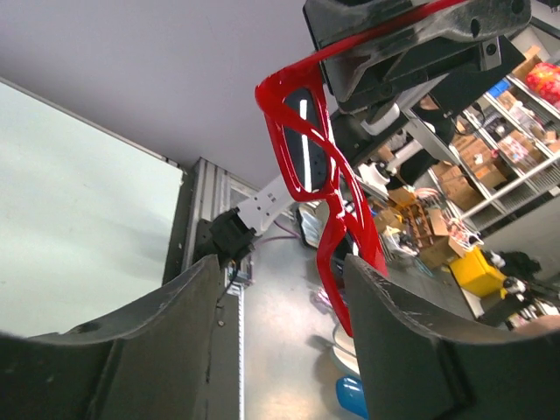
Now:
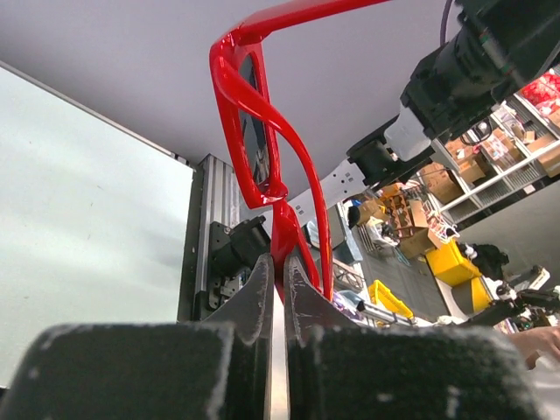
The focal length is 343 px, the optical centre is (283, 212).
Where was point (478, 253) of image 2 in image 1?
[506, 261]
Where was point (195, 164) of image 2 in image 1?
[187, 167]
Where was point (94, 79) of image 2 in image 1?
[84, 89]
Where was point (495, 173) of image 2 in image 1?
[517, 176]
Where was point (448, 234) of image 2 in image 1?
[471, 241]
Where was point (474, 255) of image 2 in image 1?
[502, 263]
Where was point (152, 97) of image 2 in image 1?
[140, 103]
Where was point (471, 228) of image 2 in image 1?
[496, 235]
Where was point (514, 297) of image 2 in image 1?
[523, 289]
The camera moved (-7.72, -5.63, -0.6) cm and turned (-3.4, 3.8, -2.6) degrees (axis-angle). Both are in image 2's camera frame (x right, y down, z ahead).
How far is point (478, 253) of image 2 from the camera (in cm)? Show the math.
Match in image 1: (506, 261)
Lens distortion: small
Without the rotation = (506, 261) rotated by (3.4, -3.8, 2.6) degrees = (472, 248)
Disparity in x = 472 − 478 = -6 px, too small to triangulate
Depth ≈ 409.3 cm
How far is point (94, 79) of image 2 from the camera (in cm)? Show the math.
Match in image 1: (84, 89)
Lens distortion: small
Without the rotation = (84, 89) rotated by (3.4, -3.8, 2.6) degrees = (54, 50)
Disparity in x = 54 − 94 = -40 px
Pixels from centre = 54 − 283 = -229 px
Depth = (focal length × move right − pixels from centre × move ahead) / disparity = (343 × (-7.72) − (-229) × (-0.6)) / (-40) = (-2647.96 − 137.4) / (-40) = -2785.36 / (-40) = 69.6 cm
